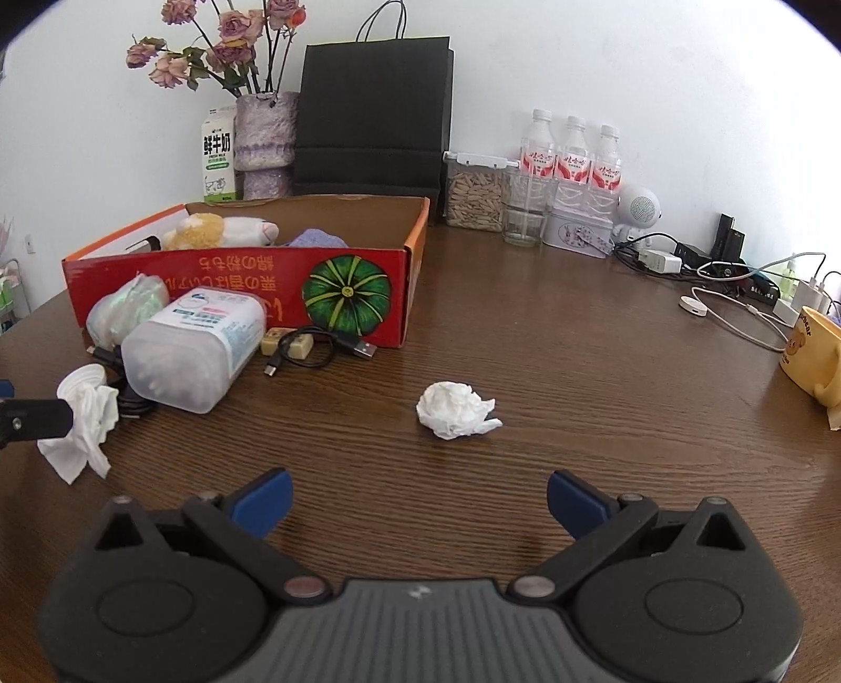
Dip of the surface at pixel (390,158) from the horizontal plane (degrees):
88
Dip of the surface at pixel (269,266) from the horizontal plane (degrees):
87
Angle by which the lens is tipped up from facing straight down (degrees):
60
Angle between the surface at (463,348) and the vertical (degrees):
90
